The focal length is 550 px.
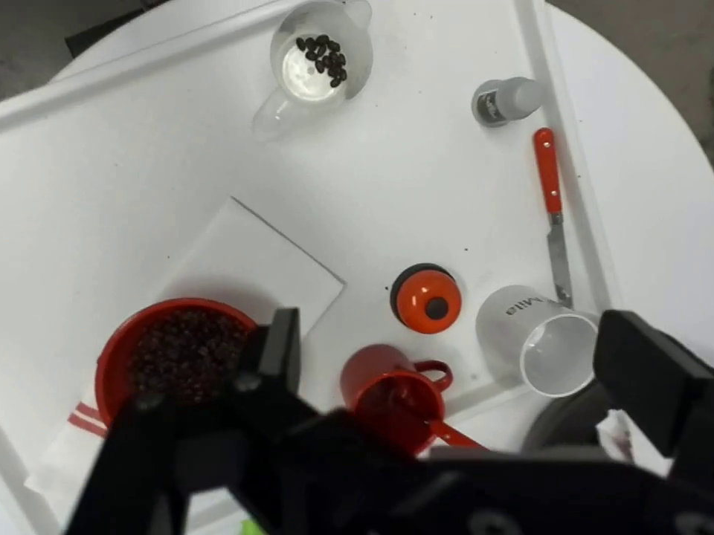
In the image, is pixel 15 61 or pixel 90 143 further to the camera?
pixel 15 61

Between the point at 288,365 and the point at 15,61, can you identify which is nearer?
the point at 288,365

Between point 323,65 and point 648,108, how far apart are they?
12.96 inches

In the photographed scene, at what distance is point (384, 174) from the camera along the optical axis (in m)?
0.533

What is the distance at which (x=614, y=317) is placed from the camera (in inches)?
6.09

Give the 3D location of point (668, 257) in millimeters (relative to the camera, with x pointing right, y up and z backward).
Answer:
(327, 11, -584)

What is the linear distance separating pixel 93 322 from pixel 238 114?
24.2 cm

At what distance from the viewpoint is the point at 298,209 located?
527 mm

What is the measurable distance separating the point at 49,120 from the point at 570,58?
19.03 inches

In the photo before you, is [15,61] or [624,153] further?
[15,61]

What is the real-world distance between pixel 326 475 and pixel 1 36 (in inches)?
55.62

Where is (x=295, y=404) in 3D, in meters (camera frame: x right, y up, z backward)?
(-0.012, -0.027, -0.109)

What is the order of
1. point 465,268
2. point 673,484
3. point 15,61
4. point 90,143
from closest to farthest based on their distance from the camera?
point 673,484 → point 90,143 → point 465,268 → point 15,61

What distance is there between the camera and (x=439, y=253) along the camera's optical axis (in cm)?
55.8

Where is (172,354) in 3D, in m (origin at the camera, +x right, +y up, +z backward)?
(-0.175, -0.082, -0.513)

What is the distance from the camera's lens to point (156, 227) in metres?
0.509

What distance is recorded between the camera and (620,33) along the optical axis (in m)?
1.269

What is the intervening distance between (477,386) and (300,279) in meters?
0.229

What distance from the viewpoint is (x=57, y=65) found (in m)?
1.185

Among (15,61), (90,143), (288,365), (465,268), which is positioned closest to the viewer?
(288,365)

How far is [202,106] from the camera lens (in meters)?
0.497

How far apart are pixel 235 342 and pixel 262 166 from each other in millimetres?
169

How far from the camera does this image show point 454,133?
53.6 cm
